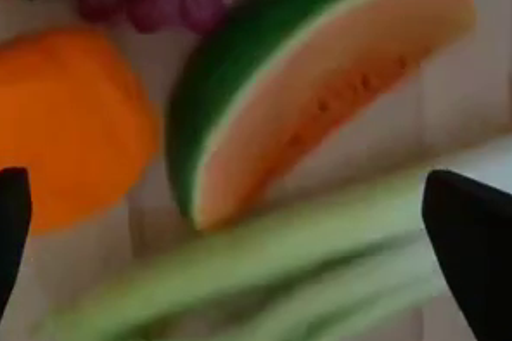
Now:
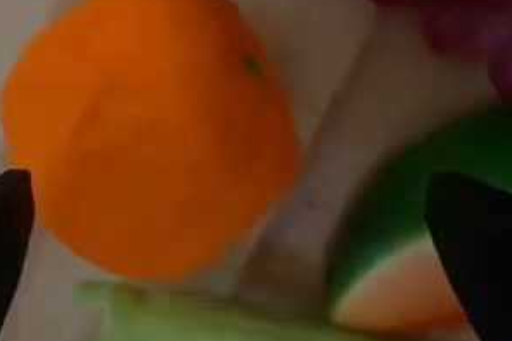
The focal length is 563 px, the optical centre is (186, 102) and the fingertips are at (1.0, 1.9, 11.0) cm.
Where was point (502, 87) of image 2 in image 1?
[196, 29]
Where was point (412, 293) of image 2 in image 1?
[227, 179]
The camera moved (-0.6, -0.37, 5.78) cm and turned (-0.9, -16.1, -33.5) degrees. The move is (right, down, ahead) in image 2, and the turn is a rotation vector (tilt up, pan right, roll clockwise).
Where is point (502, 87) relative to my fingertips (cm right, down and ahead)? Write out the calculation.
Same point in image 1: (196, 29)
Lens distortion: small
Corrected for the turn = (196, 29) rotated by (0.9, 16.1, 33.5) degrees = (395, 82)
Parallax in x = 395 - 502 = -107 px
Pixels from centre = 395 - 186 = 209 px
Depth = (focal length × move right - pixels from centre × move ahead) / parallax = (563 × (-0.6) - 209 × 5.78) / (-107) = (-337.8 - 1208.02) / (-107) = -1545.82 / (-107) = 14.4 cm
Right of the camera = (x - centre x) × depth / focal length = (502 - 186) × 14.4 / 563 = 8.1 cm
Down from the camera = (y - centre y) × depth / focal length = (87 - 102) × 14.4 / 563 = -0.4 cm
From the fingertips = (right, down, depth) - fingertips = (8.1, -0.4, 14.4) - (1.0, 1.9, 11.0) = (7.1, -2.3, 3.4) cm
If I closed now, would that point be between the fingertips? no
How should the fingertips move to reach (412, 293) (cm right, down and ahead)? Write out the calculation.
Same point in image 1: (227, 179)
Lens distortion: small
Corrected for the turn = (227, 179) rotated by (0.9, 16.1, 33.5) degrees = (333, 231)
Parallax in x = 333 - 412 = -79 px
Pixels from centre = 333 - 186 = 147 px
Depth = (focal length × move right - pixels from centre × move ahead) / parallax = (563 × (-0.6) - 147 × 5.78) / (-79) = (-337.8 - 849.66) / (-79) = -1187.46 / (-79) = 15.0 cm
Right of the camera = (x - centre x) × depth / focal length = (412 - 186) × 15.0 / 563 = 6.0 cm
Down from the camera = (y - centre y) × depth / focal length = (293 - 102) × 15.0 / 563 = 5.1 cm
From the fingertips = (right, down, depth) - fingertips = (6.0, 5.1, 15.0) - (1.0, 1.9, 11.0) = (5.0, 3.2, 4.0) cm
If I closed now, would that point be between the fingertips? no
